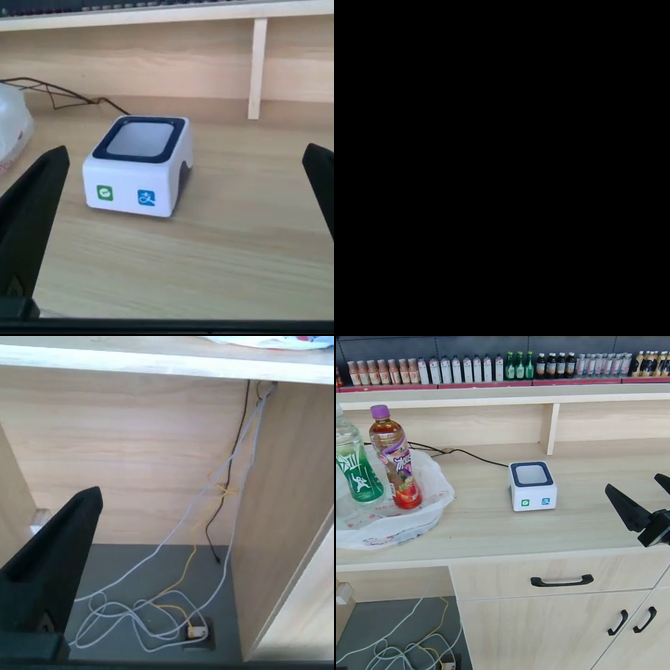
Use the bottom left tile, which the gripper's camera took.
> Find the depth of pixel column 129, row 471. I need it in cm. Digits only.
103.9
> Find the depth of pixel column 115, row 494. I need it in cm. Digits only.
111.4
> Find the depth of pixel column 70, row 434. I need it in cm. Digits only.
95.5
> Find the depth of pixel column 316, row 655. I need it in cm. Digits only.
91.3
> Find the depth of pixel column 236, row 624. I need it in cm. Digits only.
108.3
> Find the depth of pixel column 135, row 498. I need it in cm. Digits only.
112.2
